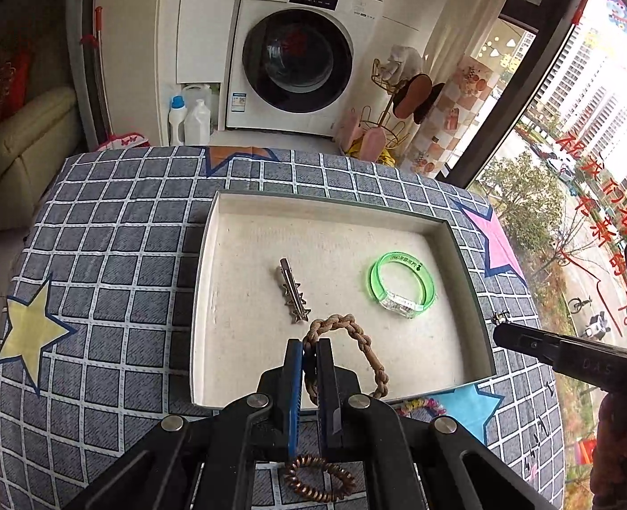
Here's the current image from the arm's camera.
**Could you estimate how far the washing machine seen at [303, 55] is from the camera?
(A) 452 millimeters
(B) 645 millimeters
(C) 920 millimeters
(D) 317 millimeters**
C

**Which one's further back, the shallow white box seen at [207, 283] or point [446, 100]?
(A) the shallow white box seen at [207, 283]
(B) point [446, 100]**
B

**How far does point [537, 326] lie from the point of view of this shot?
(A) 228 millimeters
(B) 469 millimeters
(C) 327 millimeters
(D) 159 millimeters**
C

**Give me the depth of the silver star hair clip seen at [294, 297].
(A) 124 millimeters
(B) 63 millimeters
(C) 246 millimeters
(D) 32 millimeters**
C

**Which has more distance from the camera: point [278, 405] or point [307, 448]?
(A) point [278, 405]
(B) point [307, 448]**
B

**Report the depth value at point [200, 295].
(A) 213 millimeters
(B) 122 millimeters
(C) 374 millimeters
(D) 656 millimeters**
A

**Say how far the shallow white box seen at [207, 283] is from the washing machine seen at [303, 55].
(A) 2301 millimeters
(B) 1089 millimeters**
B

